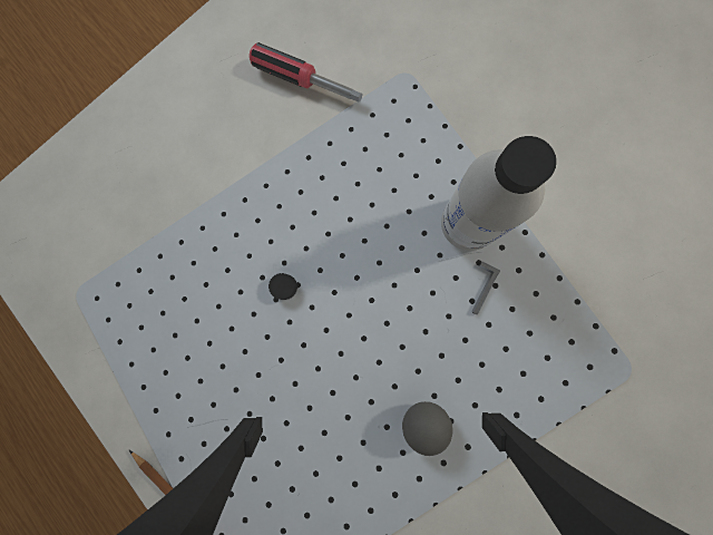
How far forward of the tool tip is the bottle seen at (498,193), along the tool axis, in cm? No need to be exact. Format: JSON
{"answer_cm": 9}
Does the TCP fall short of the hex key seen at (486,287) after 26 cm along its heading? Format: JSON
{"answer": false}
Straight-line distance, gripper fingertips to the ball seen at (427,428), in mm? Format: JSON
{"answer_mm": 172}
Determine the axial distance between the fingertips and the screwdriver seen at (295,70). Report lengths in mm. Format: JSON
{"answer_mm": 232}
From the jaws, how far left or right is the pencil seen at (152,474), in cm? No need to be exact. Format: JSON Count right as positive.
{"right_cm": -19}
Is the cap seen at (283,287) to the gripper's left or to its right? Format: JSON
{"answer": "left"}
